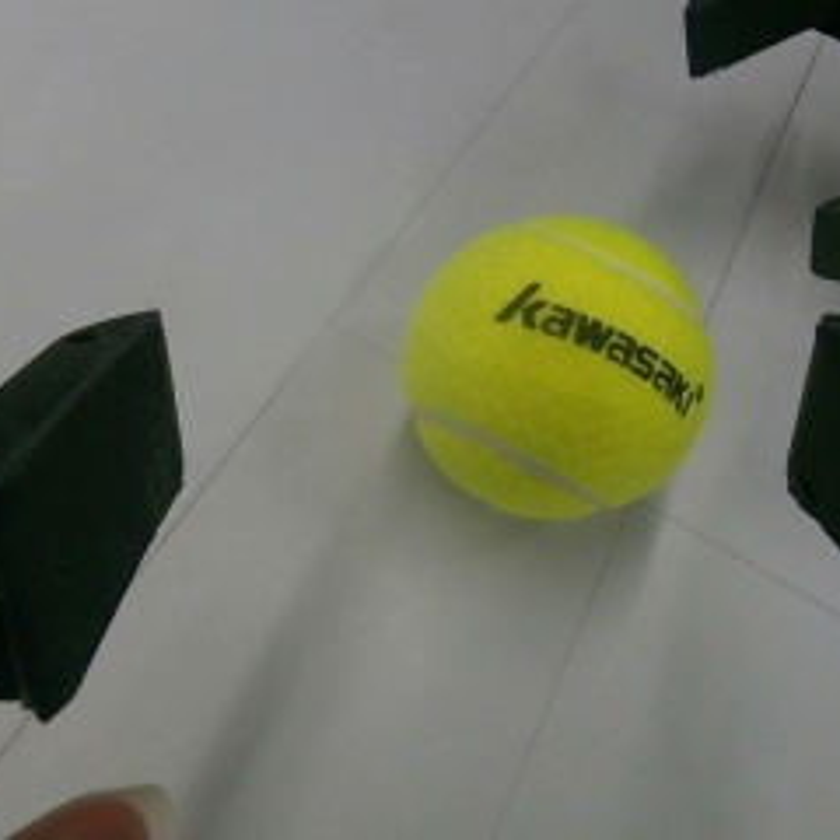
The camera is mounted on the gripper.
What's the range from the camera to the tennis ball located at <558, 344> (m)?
about 0.139 m
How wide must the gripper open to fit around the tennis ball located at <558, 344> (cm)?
about 6.0 cm
